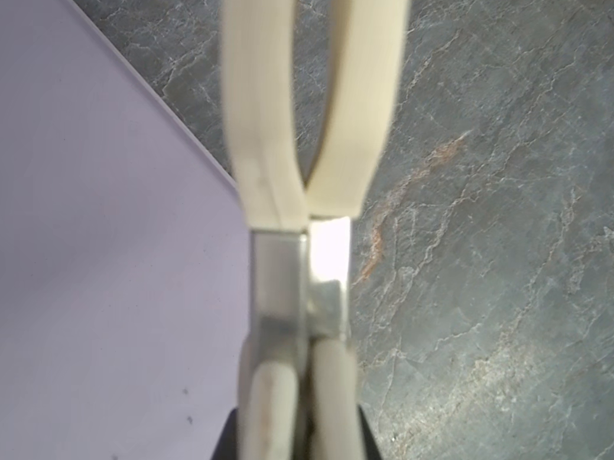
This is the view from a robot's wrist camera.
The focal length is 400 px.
depth difference (pixel (x=568, y=65) farther than pixel (x=341, y=217)) (cm) ... 22
depth difference (pixel (x=576, y=167) farther than pixel (x=146, y=251)) (cm) ... 5
nearer the camera, pixel (x=32, y=362) or pixel (x=594, y=406) ... pixel (x=32, y=362)
